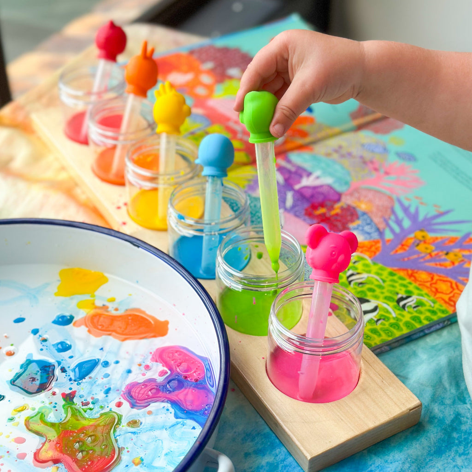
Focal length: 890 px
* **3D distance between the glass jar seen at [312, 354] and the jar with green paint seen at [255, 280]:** 3.0 inches
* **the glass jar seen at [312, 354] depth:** 23.2 inches
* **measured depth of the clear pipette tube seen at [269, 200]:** 24.3 inches
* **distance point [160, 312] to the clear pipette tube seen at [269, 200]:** 5.1 inches
